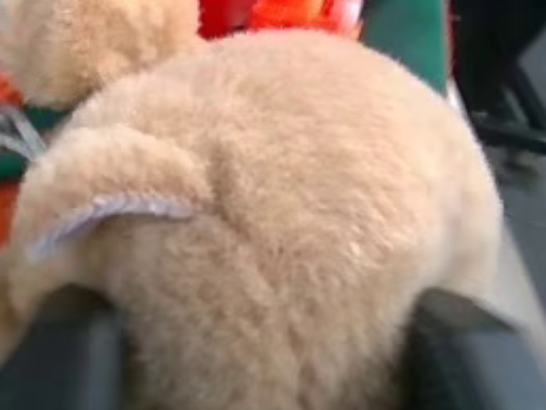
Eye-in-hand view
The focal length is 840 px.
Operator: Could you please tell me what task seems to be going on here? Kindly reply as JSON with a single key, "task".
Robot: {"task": "grasping or moving a soft plush item with the gripper"}
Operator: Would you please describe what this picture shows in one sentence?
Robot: A fuzzy, light tan plush item fills most of the view between two dark gripper fingers, with some red and orange objects and a green surface behind it.
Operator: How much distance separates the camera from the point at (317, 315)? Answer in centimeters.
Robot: 8.1 cm
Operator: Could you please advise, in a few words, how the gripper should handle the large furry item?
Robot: Squeeze it gently but securely.
